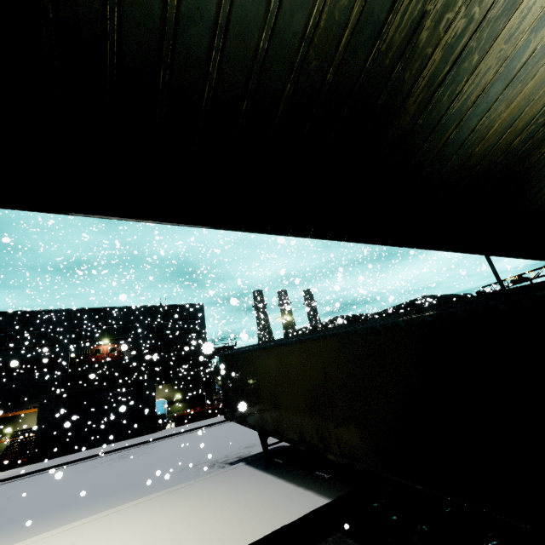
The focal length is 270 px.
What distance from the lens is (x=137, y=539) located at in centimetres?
611

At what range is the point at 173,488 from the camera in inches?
351

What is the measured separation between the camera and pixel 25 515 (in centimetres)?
1021

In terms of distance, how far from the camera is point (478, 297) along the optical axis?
12.3 feet

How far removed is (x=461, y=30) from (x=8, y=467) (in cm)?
3367

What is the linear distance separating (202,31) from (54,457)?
3093cm

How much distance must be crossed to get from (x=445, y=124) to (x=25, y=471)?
28929 millimetres

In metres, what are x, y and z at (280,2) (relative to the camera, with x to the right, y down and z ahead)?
(0.08, -2.79, 2.81)

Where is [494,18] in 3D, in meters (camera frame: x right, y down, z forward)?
(3.01, -3.45, 3.70)

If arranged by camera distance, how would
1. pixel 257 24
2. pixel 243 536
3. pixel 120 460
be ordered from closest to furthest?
pixel 257 24 → pixel 243 536 → pixel 120 460

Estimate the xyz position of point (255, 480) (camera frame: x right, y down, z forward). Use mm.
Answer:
(-528, 6292, 8234)

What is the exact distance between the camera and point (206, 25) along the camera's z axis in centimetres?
274

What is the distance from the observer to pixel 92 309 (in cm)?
3425

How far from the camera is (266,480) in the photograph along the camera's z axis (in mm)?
8047

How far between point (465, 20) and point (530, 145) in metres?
3.87

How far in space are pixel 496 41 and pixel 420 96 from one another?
1.23 m

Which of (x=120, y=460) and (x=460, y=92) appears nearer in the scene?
(x=460, y=92)

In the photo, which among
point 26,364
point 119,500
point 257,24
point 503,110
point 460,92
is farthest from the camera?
point 26,364

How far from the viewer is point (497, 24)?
12.4 ft

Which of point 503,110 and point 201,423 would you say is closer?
point 503,110

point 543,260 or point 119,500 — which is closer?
point 119,500

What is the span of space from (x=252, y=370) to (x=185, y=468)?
6673 mm

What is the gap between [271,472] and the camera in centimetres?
870
